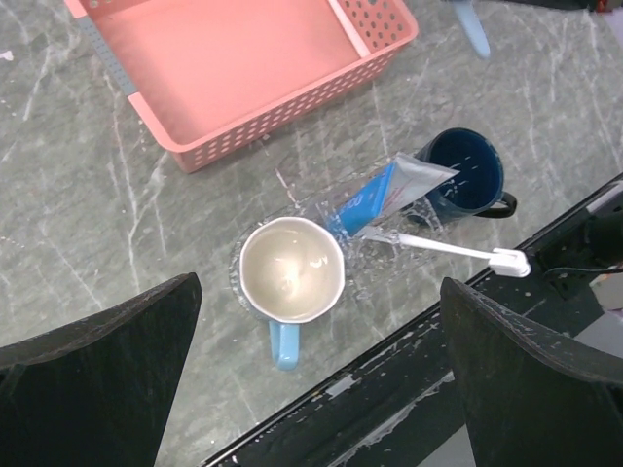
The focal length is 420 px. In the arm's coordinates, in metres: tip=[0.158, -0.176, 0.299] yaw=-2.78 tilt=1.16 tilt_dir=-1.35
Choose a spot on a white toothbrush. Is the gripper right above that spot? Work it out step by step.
White toothbrush: at (507, 260)
Where the gripper would land: (255, 315)
Offset right in the image ≈ 0.196 m
Offset up in the image ≈ 0.048 m
Image right, in the arm's axes = (cos(yaw), sin(yaw)) = (cos(-2.78), sin(-2.78)) = (-0.935, -0.354)
Image up, in the arm's axes = (-sin(yaw), cos(yaw)) = (0.354, -0.935)
Move = offset right × image right + offset up × image up = 0.196 × (-0.935, -0.354) + 0.048 × (0.354, -0.935) = (-0.166, -0.114) m
New position = tip + move = (0.158, -0.176) + (-0.166, -0.114) = (-0.008, -0.290) m
Length of the move = √((-0.166)² + (-0.114)²) = 0.201 m
Lined up (within 0.02 m)? 0.201 ≥ 0.02, so no
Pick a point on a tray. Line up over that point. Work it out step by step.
Tray: at (223, 67)
Where the gripper would land: (255, 315)
Offset right in the image ≈ -0.039 m
Offset up in the image ≈ 0.275 m
Image right, in the arm's axes = (cos(yaw), sin(yaw)) = (cos(-2.78), sin(-2.78)) = (-0.935, -0.354)
Image up, in the arm's axes = (-sin(yaw), cos(yaw)) = (0.354, -0.935)
Move = offset right × image right + offset up × image up = -0.039 × (-0.935, -0.354) + 0.275 × (0.354, -0.935) = (0.134, -0.243) m
New position = tip + move = (0.158, -0.176) + (0.134, -0.243) = (0.292, -0.419) m
Length of the move = √(0.134² + (-0.243)²) = 0.277 m
Lined up to begin with (within 0.02 m)? 0.277 ≥ 0.02, so no
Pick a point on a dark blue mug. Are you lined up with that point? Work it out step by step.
Dark blue mug: at (466, 197)
Where the gripper would land: (255, 315)
Offset right in the image ≈ 0.236 m
Offset up in the image ≈ 0.143 m
Image right, in the arm's axes = (cos(yaw), sin(yaw)) = (cos(-2.78), sin(-2.78)) = (-0.935, -0.354)
Image up, in the arm's axes = (-sin(yaw), cos(yaw)) = (0.354, -0.935)
Move = offset right × image right + offset up × image up = 0.236 × (-0.935, -0.354) + 0.143 × (0.354, -0.935) = (-0.170, -0.217) m
New position = tip + move = (0.158, -0.176) + (-0.170, -0.217) = (-0.012, -0.393) m
Length of the move = √((-0.170)² + (-0.217)²) = 0.276 m
Lined up (within 0.02 m)? 0.276 ≥ 0.02, so no
